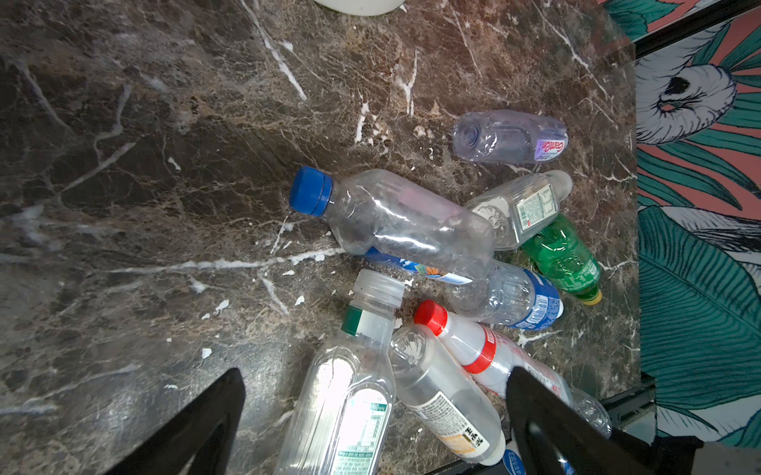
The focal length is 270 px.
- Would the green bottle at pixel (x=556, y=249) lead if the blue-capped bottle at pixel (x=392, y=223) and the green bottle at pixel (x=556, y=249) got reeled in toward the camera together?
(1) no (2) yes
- (1)
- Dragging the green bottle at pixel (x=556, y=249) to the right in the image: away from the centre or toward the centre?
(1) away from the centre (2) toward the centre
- (1)
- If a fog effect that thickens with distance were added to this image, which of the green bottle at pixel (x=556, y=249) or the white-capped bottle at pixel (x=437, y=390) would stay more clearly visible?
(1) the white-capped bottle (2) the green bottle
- (1)
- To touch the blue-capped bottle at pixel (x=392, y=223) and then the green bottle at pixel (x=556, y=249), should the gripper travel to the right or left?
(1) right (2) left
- (1)
